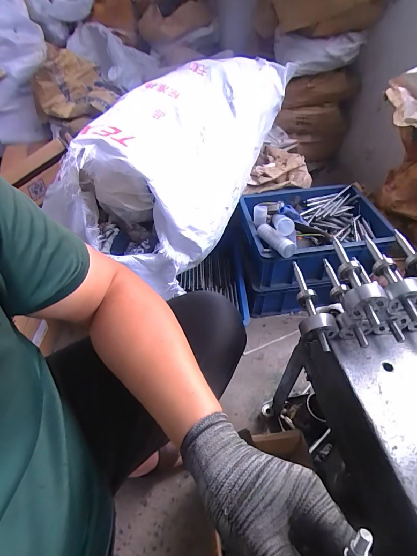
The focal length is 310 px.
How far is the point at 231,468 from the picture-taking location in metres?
0.251

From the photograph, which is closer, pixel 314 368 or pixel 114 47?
pixel 314 368

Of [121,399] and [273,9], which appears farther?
[273,9]

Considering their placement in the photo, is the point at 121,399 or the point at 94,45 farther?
the point at 94,45

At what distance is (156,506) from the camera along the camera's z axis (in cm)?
69.1

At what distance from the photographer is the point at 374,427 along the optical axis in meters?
0.384

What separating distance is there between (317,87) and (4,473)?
5.236ft

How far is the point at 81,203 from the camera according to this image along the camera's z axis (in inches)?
28.16

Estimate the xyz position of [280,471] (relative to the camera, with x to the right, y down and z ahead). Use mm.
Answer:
(57, 153, 244)

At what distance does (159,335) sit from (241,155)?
65.7cm

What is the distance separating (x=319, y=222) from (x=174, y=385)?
852 mm

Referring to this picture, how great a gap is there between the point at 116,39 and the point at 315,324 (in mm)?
1735

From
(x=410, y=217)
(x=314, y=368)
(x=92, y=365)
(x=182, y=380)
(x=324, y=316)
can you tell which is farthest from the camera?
(x=410, y=217)

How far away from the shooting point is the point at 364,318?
1.374 ft

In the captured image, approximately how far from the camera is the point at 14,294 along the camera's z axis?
28.0 cm

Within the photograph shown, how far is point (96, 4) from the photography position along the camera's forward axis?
66.15 inches

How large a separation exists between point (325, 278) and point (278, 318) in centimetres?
20.5

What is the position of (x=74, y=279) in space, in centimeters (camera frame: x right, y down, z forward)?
(-14.6, 0.1, 33.6)

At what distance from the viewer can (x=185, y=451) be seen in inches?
11.06

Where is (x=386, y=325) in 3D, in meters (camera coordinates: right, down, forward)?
(0.260, 0.070, 0.450)

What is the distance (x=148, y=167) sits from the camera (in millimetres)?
837

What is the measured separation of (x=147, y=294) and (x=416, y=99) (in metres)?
1.023

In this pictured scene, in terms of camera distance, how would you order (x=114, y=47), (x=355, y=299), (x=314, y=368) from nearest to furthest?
(x=355, y=299), (x=314, y=368), (x=114, y=47)
